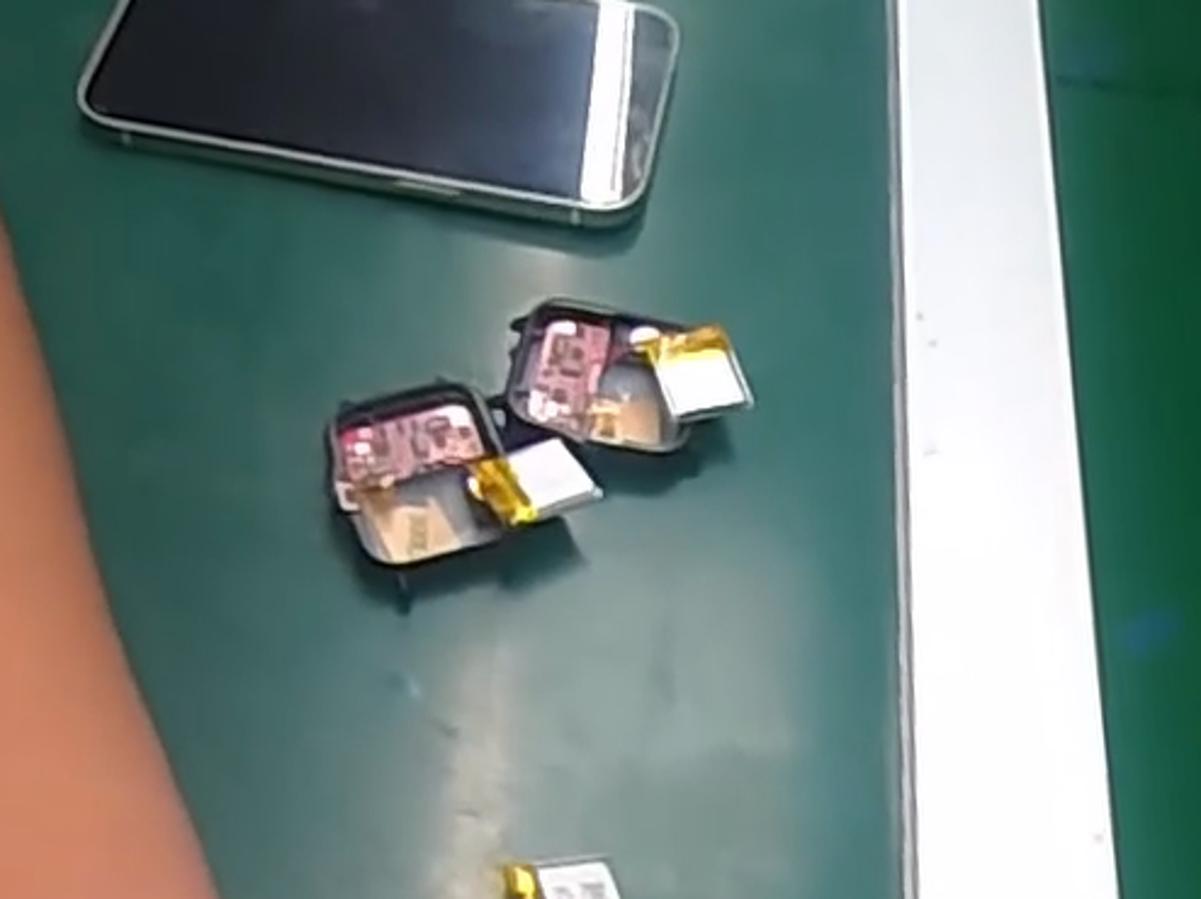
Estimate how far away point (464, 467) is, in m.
0.320
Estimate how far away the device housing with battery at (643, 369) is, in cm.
34.2
